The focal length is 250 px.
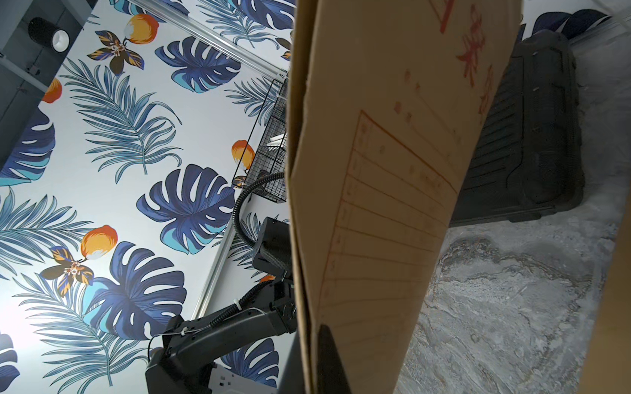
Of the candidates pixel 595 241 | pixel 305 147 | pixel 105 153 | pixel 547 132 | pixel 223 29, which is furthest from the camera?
pixel 223 29

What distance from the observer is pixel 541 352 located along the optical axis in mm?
316

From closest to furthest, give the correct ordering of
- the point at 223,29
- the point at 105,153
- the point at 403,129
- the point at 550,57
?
the point at 403,129
the point at 550,57
the point at 105,153
the point at 223,29

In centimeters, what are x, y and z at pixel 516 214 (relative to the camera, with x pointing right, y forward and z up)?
(29.8, 37.1, -2.3)

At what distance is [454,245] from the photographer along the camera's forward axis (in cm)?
48.8

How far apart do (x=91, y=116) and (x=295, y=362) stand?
88.0 centimetres

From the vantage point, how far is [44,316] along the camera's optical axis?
61.7 centimetres

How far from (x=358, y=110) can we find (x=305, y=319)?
0.062m

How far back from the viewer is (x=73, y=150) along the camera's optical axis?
0.655 metres

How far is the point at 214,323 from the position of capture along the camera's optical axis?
387 mm

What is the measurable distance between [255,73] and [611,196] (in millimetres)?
852

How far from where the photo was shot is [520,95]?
15.14 inches

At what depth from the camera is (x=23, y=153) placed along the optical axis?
623 millimetres

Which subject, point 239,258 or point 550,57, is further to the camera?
point 239,258

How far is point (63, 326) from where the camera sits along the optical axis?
628 mm

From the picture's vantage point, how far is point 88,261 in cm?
65.1

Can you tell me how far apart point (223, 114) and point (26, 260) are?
0.594 metres

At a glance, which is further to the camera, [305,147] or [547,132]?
[547,132]

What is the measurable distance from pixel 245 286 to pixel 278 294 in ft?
1.439

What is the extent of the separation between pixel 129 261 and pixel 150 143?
1.018 ft

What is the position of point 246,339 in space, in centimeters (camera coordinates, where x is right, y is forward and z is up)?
(-10.6, 38.7, -20.4)

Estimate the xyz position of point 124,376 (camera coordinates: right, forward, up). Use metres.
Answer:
(-0.503, 0.662, -0.443)

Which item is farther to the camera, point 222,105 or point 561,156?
point 222,105
